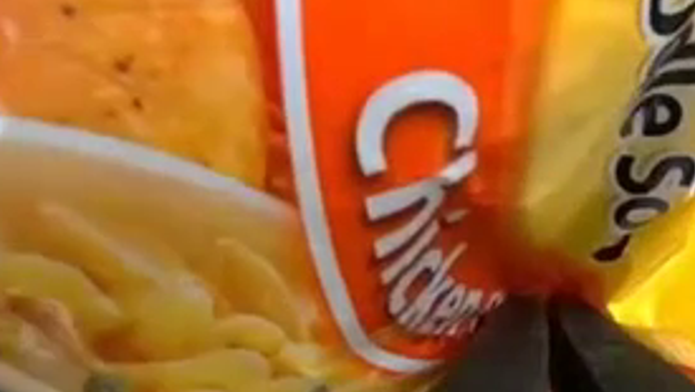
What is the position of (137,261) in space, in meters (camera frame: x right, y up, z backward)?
(-0.017, -0.005, -0.071)

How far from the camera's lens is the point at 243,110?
6.7 centimetres

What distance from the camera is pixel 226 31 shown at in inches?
2.51

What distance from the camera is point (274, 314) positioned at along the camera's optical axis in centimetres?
7.8

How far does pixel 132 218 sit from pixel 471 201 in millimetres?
30

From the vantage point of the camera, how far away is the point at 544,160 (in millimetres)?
79

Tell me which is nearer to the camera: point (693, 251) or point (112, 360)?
point (112, 360)

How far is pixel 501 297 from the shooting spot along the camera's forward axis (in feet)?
0.30

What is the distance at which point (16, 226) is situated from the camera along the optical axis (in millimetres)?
67

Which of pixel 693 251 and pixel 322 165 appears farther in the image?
pixel 693 251

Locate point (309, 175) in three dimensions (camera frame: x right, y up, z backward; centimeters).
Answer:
(-0.3, 0.2, -7.1)

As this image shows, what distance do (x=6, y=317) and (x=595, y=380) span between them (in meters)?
0.05

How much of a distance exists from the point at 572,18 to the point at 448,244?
0.03 meters

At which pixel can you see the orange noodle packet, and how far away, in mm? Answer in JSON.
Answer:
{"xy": [312, 82], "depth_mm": 67}

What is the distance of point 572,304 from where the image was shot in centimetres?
9.7

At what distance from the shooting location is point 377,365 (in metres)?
0.09
